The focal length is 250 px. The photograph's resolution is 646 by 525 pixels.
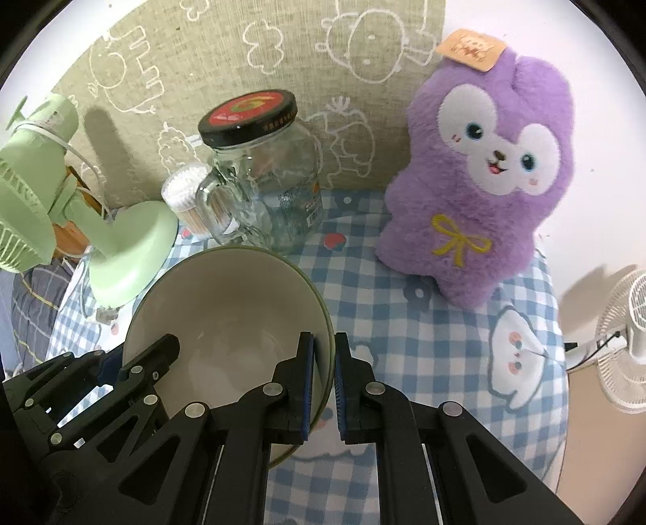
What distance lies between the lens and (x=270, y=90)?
14.8cm

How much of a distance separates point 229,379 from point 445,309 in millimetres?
182

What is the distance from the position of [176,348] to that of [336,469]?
0.471ft

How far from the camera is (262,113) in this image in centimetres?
12.7

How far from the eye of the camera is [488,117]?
102 millimetres

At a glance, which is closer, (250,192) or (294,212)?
(250,192)

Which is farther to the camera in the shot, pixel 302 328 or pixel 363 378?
pixel 302 328

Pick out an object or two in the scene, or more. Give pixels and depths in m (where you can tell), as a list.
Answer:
- white floor fan (625,343)
- purple plush toy (477,177): 0.121 m

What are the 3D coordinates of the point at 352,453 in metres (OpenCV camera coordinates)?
(0.023, 0.130, 0.149)

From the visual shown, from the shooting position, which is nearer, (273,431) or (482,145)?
(273,431)

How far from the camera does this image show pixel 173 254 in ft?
0.847

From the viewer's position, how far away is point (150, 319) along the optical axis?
0.130m

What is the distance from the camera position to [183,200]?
0.684 feet

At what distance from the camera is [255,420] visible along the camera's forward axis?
0.063m

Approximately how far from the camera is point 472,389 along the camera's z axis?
0.161 meters

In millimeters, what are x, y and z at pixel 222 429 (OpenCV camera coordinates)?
(-31, 48, 63)

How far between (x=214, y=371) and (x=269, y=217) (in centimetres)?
12.4

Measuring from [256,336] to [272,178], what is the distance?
0.110 m
